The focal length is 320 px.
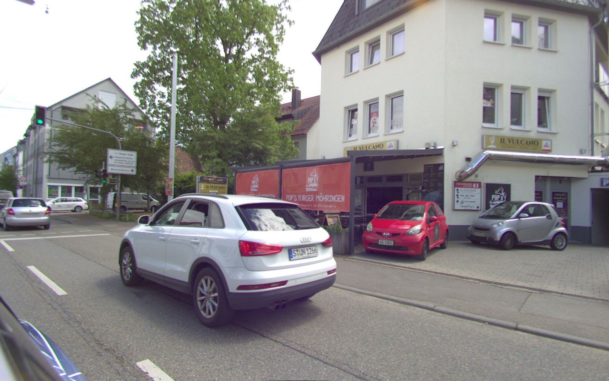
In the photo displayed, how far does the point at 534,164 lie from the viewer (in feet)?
40.7

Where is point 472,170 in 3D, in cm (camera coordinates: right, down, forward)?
(625, -68, 1143)

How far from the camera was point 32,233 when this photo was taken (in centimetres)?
1335

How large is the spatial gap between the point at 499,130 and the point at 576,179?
442 centimetres

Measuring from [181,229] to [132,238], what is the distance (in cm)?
324

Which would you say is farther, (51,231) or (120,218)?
(120,218)

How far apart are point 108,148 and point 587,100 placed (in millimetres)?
25326

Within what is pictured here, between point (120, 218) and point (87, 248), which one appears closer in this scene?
point (87, 248)

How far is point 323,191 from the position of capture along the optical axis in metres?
9.60

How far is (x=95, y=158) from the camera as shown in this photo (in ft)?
66.0

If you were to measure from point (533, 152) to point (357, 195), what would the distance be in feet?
33.2

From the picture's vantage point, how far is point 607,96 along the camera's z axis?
1543cm

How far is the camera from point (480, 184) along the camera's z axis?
11860mm

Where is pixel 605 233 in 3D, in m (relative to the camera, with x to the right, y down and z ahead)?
(15.22, 2.13, 15.73)

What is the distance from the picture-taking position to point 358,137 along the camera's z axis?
15.1m

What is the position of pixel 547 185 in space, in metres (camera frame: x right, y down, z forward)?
(10.25, -0.14, 13.09)

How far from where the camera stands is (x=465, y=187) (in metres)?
11.7

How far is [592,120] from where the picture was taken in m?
13.2

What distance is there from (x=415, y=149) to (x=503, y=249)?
3973 millimetres

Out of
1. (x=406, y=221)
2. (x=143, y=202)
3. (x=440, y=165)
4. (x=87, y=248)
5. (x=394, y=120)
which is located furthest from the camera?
(x=143, y=202)

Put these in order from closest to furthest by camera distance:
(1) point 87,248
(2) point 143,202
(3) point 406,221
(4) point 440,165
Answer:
(3) point 406,221 → (1) point 87,248 → (4) point 440,165 → (2) point 143,202

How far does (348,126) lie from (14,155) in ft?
287

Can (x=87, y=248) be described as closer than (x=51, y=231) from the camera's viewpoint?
Yes
